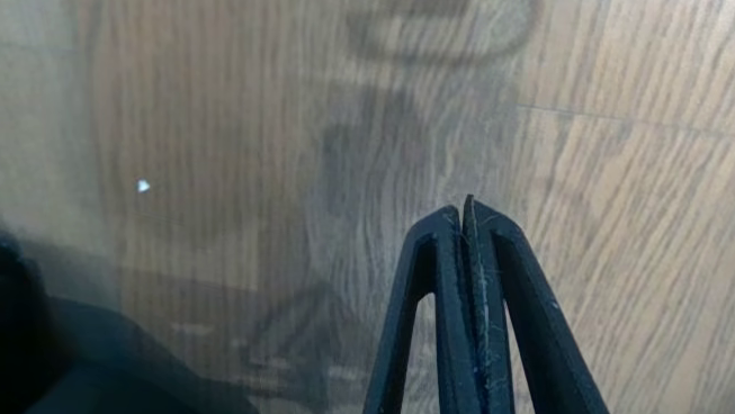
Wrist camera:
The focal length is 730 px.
1. Kindly provide the distance between the point at (x=626, y=269) and the point at (x=57, y=222). Measure in centimetres. A rough figure will do. Leave out the unit.
37
2. What's the distance from my viewpoint to the point at (x=194, y=141) (centimetres)? A rough figure will do. Leave out the unit.
45
3. How much distance separates the camera from the point at (x=57, y=222) (centimetres)? A rough figure will do. Leave out the unit.
50
4. Which is nearer to the camera, would you say: the point at (x=202, y=260) or the point at (x=420, y=88)?
point at (x=420, y=88)
5. Let me know whether the point at (x=160, y=185) is farther from the camera than 110 cm. Reply YES or NO.
NO
6. Give me the direct distance from the point at (x=160, y=185) to the point at (x=420, y=88). Measure in centimetres. A rough figure will do. Leave out the unit.
18
7. Can you tell how far the point at (x=626, y=269) is from the camera (centimetres)? A rough figure will do. Leave out the unit.
44
8. How far do you reckon the point at (x=202, y=260) is from the point at (x=307, y=42) (centimetres)? A rough figure will do. Leave out the unit.
17
